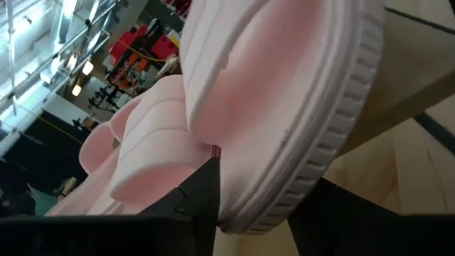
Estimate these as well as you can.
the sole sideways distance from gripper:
3 millimeters to the right.
